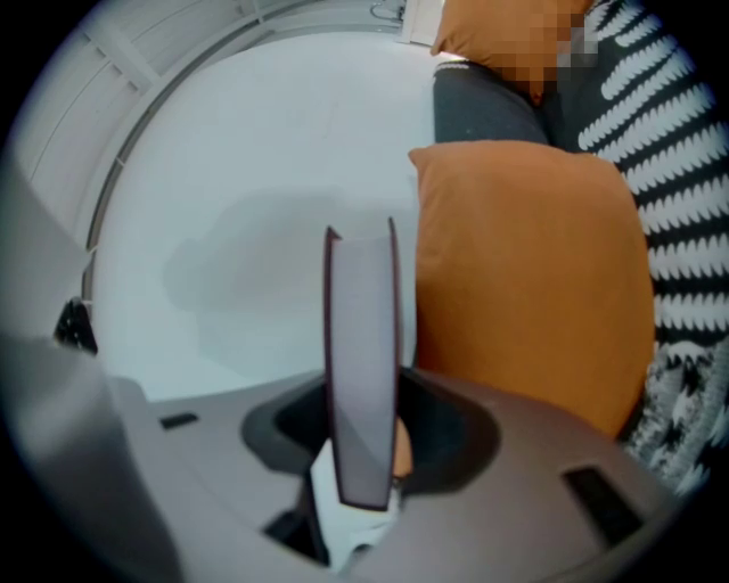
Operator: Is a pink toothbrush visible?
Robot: No
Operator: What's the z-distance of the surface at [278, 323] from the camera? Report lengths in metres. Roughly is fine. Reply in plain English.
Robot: Along the camera's viewing axis, the surface at [278, 323] is 0.35 m out.
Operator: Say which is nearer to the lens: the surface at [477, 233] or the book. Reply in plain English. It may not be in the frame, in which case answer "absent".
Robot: Of the surface at [477, 233] and the book, the one in front from the camera's view is the book.
